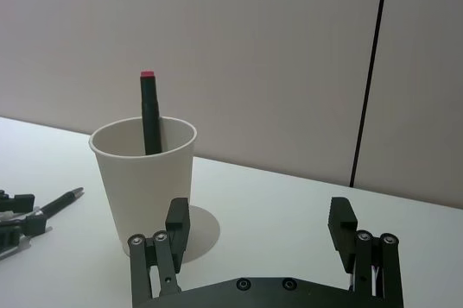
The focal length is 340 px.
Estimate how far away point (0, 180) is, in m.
0.428
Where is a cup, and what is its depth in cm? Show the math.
Location: (142, 183)
Endpoints: (106, 193), (192, 166)
Span in pixels = sqrt((192 - 106)**2 + (193 - 166)**2) = 90 px
Actual span ~ 7.3 cm
Depth = focal length * actual span / span in pixels = 340 * 7.3 / 90 = 27.6 cm
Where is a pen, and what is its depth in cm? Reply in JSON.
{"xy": [149, 99], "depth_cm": 31.1}
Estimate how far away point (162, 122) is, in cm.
32.3
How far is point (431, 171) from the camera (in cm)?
39.2
